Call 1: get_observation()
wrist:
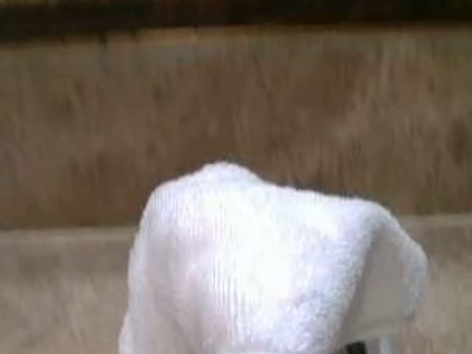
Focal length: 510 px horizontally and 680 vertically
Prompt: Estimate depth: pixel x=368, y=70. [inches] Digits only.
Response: 17.8

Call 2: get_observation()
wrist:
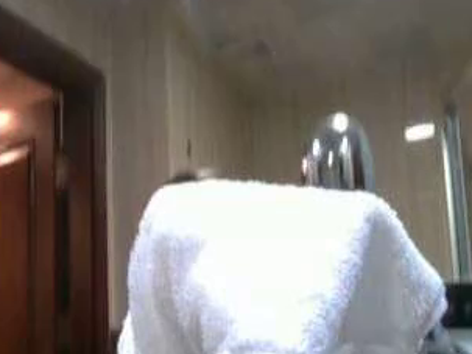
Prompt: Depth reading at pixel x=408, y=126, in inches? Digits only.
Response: 110.5

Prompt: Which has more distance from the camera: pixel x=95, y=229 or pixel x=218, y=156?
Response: pixel x=218, y=156

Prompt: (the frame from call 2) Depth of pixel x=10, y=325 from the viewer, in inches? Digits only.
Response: 84.9

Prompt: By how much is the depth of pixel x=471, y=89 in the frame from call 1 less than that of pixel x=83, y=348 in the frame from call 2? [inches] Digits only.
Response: 61.1

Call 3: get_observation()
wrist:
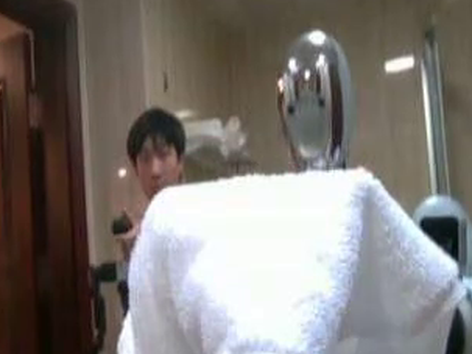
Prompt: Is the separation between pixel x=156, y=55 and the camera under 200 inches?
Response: Yes

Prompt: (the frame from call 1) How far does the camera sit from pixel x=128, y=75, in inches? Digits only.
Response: 17.8

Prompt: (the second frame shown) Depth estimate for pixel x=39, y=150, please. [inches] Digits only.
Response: 87.4

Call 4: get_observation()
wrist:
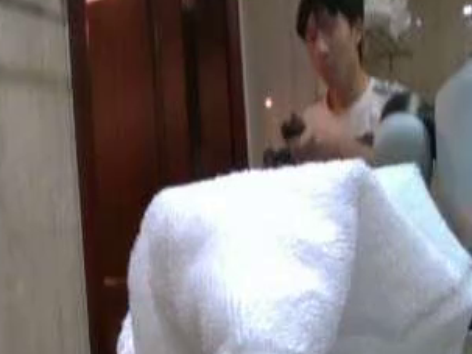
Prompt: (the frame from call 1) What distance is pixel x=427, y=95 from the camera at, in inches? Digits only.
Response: 18.1

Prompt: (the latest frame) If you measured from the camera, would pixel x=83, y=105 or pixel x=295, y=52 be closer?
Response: pixel x=83, y=105

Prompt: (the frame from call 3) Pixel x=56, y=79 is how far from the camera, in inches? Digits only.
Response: 82.0

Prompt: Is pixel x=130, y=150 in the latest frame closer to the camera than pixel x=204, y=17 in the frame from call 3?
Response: Yes

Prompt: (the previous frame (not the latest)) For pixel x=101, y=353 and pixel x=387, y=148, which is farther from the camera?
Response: pixel x=387, y=148

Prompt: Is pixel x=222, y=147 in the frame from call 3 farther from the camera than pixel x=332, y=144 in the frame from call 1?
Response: Yes

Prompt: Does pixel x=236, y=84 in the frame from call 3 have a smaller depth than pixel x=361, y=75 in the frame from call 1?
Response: No

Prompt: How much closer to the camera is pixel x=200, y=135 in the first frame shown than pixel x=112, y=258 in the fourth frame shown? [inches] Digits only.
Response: 64.6

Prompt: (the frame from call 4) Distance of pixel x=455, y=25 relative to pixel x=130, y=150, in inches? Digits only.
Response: 67.5

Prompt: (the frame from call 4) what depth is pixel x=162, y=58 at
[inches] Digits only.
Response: 79.2

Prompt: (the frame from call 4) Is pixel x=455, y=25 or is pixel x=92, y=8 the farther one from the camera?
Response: pixel x=455, y=25

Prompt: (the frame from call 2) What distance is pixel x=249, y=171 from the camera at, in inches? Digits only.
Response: 120.8

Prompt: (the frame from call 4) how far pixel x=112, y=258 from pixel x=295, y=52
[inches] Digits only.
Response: 38.3

